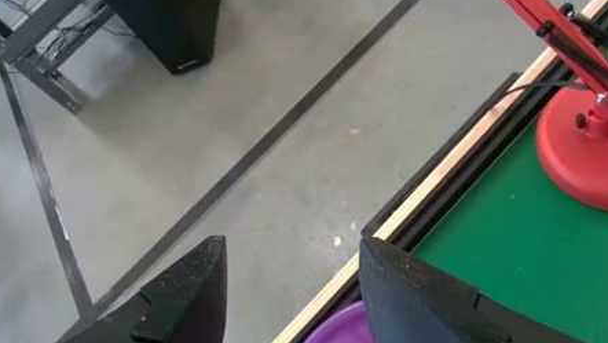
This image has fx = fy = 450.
Now find how far the spot at pixel [41, 77] is from the spot at pixel [230, 212]. I need it in m. ~1.62 m.
Which of the spot at pixel [41, 77] and the spot at pixel [230, 212] is at the front, depth-wise? The spot at pixel [230, 212].
please estimate depth for the spot at pixel [530, 204]
I need it in m. ~0.43 m.
